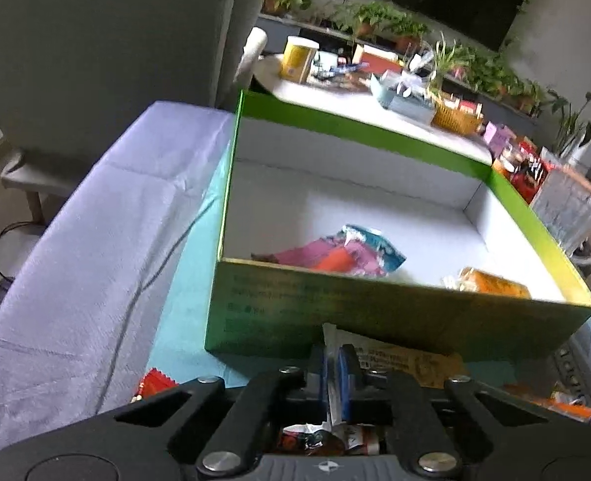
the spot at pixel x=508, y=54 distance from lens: 2.312 m
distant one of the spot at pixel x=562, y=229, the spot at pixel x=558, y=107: the spot at pixel x=558, y=107
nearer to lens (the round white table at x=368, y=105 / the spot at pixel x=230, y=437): the spot at pixel x=230, y=437
